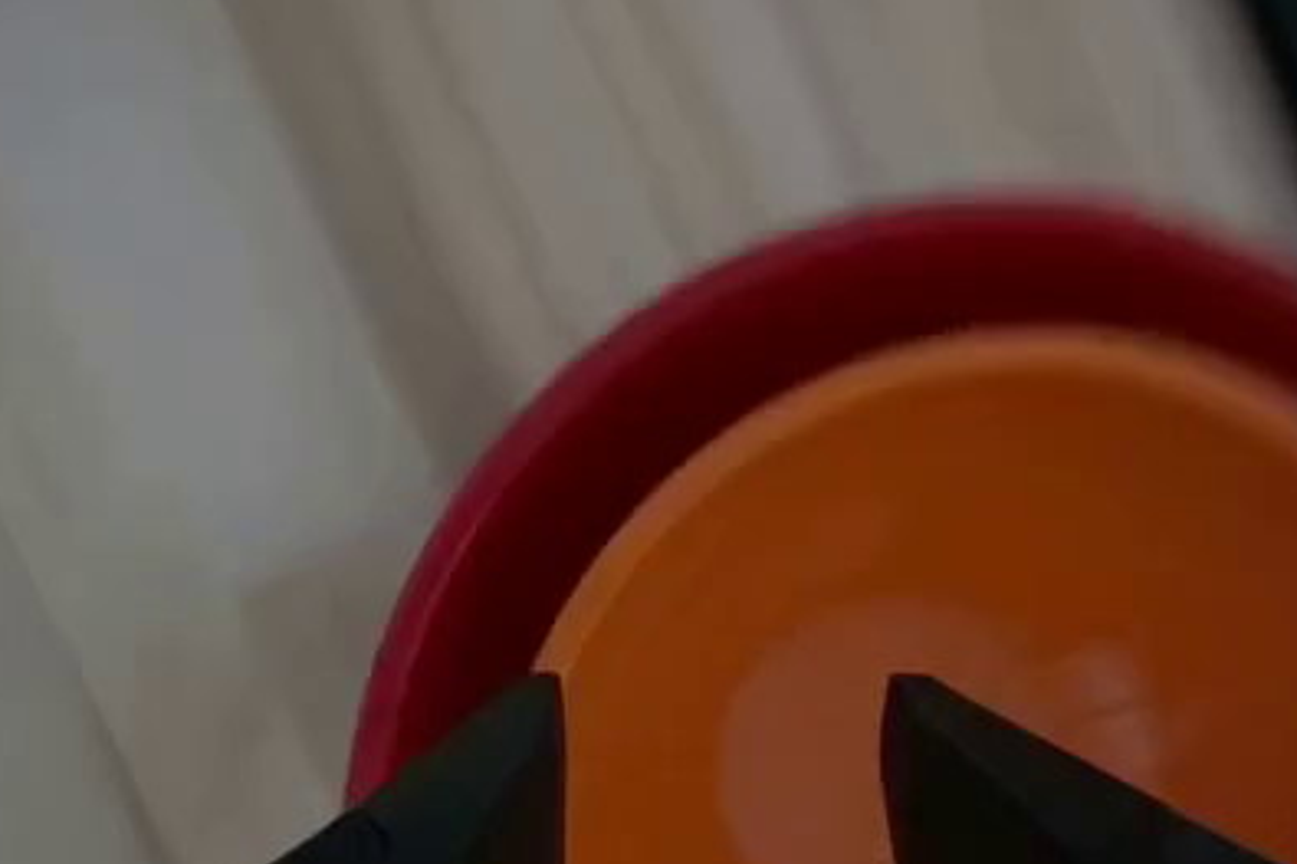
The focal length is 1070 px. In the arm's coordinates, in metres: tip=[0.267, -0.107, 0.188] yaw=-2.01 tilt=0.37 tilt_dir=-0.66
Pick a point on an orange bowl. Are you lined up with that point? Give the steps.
Orange bowl: at (1055, 517)
Going straight down, the gripper lands at: (622, 631)
Gap right in the image ≈ 0.096 m
Gap up in the image ≈ 0.023 m
Image right, in the arm's axes = (cos(yaw), sin(yaw)) = (cos(-2.01), sin(-2.01)) = (-0.425, -0.905)
Image up, in the arm's axes = (-sin(yaw), cos(yaw)) = (0.905, -0.425)
Move = gap right · image right + gap up · image up = 0.096 · (-0.425, -0.905) + 0.023 · (0.905, -0.425) = (-0.020, -0.097) m
Target = tip + move = (0.267, -0.107) + (-0.020, -0.097) = (0.247, -0.204) m
Distance to move = √((-0.020)² + (-0.097)²) = 0.099 m
Lined up (within 0.02 m)? 0.099 ≥ 0.02, so no
